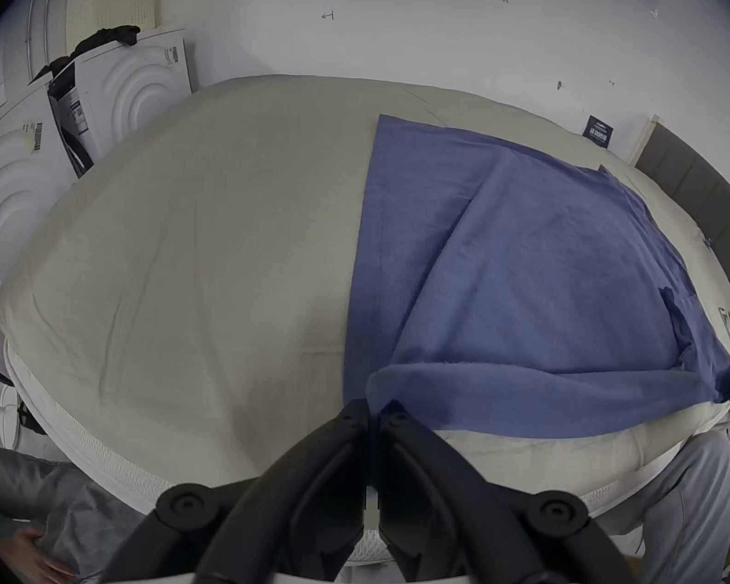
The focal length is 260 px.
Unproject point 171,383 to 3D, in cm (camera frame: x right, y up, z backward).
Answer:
(-13.0, -6.1, -13.8)

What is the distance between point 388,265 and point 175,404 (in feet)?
0.603

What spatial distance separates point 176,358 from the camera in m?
0.147

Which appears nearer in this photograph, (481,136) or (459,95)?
(481,136)

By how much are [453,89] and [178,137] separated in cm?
94.2

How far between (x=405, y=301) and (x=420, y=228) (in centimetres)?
7.9

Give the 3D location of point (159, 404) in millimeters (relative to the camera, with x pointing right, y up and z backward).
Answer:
(-139, -75, -129)

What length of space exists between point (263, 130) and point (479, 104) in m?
0.681

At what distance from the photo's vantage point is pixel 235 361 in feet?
0.497

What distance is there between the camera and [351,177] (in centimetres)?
26.9

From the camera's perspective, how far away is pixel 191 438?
0.122 meters

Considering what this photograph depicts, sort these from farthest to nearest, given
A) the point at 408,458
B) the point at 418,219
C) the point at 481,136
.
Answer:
the point at 481,136
the point at 418,219
the point at 408,458

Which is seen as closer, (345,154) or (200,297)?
(200,297)

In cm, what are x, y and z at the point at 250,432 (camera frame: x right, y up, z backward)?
(-6.8, -8.2, -13.0)

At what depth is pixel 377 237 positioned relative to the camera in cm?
21.6

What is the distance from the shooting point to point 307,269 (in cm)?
19.4

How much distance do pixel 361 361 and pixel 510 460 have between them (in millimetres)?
117

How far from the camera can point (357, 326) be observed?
17.1 centimetres

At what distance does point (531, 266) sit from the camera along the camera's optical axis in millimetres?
203

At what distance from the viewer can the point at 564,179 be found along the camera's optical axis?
30.2 centimetres

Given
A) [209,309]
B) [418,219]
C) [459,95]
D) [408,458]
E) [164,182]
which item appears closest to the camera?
[408,458]

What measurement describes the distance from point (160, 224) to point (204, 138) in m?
0.242

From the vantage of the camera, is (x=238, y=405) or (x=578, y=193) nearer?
(x=238, y=405)
